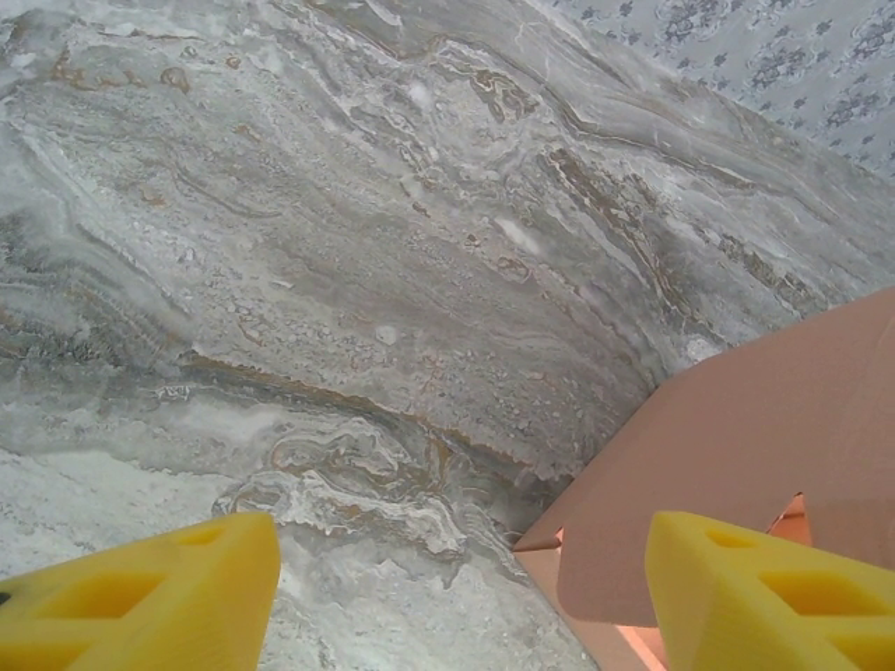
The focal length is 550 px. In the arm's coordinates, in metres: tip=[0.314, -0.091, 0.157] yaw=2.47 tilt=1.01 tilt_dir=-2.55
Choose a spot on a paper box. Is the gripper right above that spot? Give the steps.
Paper box: at (781, 418)
Spot straight below the gripper: (299, 591)
Offset right in the picture ≈ 0.117 m
Offset up in the picture ≈ 0.044 m
Picture right, in the arm's axes = (cos(yaw), sin(yaw)) = (cos(2.47), sin(2.47)) = (-0.783, 0.622)
Picture up, in the arm's axes = (-sin(yaw), cos(yaw)) = (-0.622, -0.783)
Move = offset right × picture right + offset up × picture up = 0.117 × (-0.783, 0.622) + 0.044 × (-0.622, -0.783) = (-0.119, 0.038) m
New position = tip + move = (0.314, -0.091) + (-0.119, 0.038) = (0.195, -0.053) m
Distance to move = √((-0.119)² + 0.038²) = 0.125 m
Lined up (within 0.02 m)? 0.125 ≥ 0.02, so no
